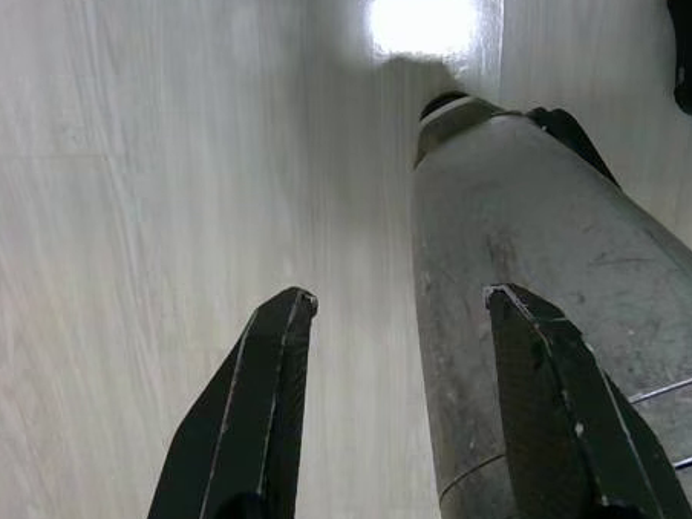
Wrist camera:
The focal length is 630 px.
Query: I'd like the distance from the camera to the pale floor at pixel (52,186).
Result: 69 cm
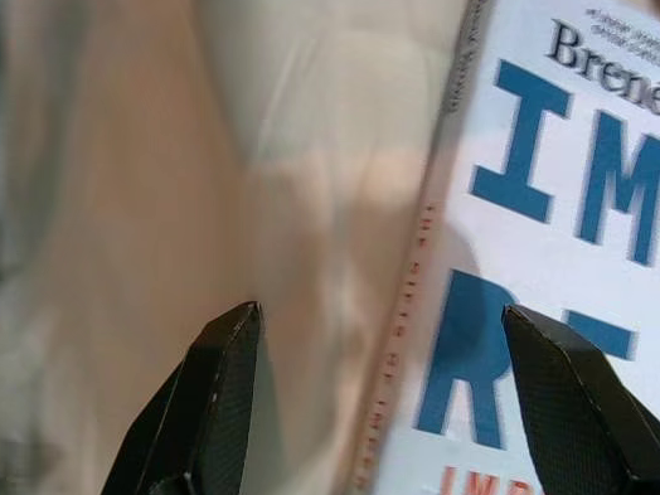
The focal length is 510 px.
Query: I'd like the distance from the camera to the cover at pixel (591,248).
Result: 14 cm
